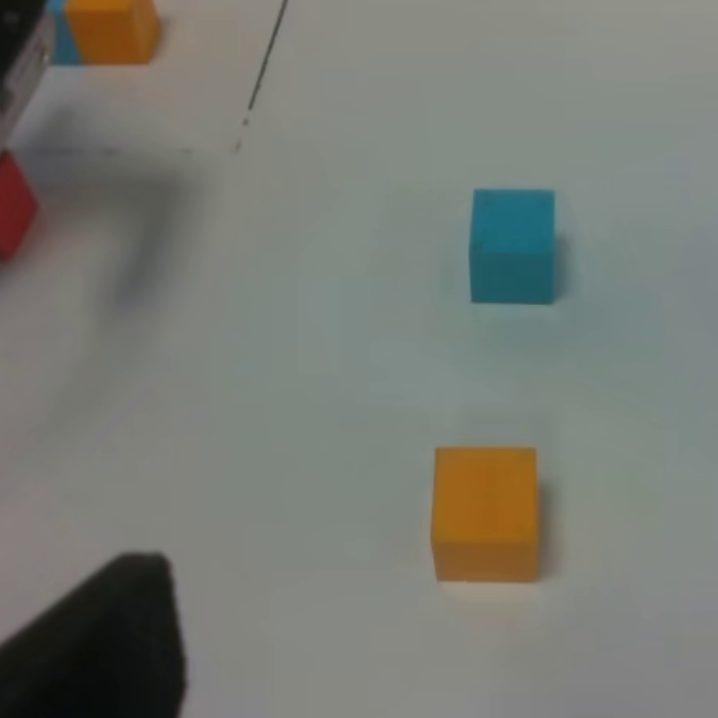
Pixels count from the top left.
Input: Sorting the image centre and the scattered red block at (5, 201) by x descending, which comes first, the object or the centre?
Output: the centre
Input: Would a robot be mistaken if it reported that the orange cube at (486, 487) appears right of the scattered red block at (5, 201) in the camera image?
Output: no
